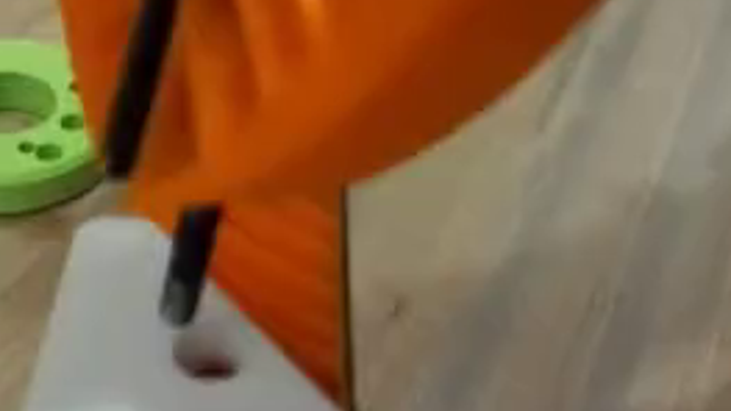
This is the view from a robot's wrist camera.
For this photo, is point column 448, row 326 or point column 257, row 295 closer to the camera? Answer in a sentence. Comparing point column 448, row 326 with point column 257, row 295, the nearer to the camera is point column 257, row 295.
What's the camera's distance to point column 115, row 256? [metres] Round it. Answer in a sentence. From where the picture was taken, point column 115, row 256 is about 0.13 m away.
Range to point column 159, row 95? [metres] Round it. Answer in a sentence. From where the picture was taken, point column 159, row 95 is about 0.12 m away.
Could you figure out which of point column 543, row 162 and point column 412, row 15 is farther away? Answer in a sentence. Of point column 543, row 162 and point column 412, row 15, the one sitting further away is point column 543, row 162.
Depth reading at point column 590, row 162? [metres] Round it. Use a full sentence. The camera's distance to point column 590, row 162 comes out to 0.46 m.
